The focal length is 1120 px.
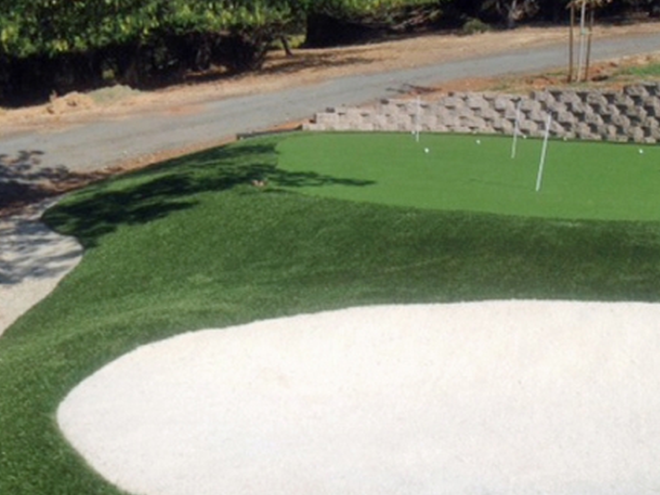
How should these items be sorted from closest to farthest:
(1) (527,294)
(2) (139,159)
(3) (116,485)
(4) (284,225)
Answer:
(3) (116,485) < (1) (527,294) < (4) (284,225) < (2) (139,159)

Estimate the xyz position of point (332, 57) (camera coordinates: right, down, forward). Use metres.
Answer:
(0.07, -6.30, 37.06)

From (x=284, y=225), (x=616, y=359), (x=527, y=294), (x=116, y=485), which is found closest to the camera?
(x=116, y=485)

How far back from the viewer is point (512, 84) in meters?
26.6

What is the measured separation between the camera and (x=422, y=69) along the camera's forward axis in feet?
105

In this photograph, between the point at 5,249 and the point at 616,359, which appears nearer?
the point at 616,359

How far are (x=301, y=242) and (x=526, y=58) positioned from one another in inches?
851

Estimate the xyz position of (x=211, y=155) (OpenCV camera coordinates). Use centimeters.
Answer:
(-204, -159, 1926)

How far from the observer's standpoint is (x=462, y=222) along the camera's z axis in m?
11.9

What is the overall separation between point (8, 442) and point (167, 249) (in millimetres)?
5948

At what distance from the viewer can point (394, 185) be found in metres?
14.3

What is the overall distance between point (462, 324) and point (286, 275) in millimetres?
2778

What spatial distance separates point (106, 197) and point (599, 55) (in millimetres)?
18553

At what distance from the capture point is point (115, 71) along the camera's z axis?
1391 inches

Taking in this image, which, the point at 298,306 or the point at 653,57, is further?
the point at 653,57

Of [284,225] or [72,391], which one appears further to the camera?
[284,225]

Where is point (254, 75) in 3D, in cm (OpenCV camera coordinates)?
(-232, -527, 3429)

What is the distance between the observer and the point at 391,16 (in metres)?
42.7

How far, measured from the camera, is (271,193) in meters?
14.5

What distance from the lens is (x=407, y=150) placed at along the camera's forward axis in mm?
17353

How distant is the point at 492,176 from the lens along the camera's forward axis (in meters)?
14.6

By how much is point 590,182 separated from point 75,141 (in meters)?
14.0

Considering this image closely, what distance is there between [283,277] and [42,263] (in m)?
4.27
